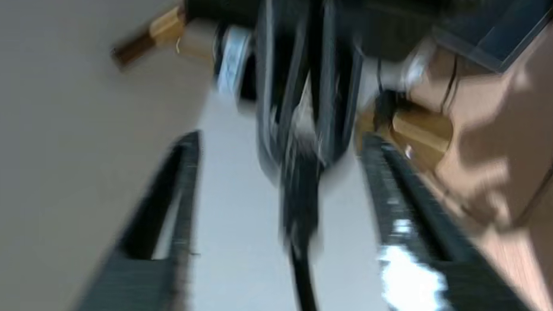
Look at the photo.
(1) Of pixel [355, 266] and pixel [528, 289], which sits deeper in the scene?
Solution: pixel [355, 266]
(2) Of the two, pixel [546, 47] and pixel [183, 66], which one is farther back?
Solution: pixel [183, 66]
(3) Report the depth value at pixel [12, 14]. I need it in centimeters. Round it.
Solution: 56
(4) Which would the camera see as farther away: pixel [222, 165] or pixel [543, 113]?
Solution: pixel [222, 165]
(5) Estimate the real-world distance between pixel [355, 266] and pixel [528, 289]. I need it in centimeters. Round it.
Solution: 22
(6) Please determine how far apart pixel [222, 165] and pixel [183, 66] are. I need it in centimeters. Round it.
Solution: 20
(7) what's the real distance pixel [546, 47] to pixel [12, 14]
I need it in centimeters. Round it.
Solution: 76
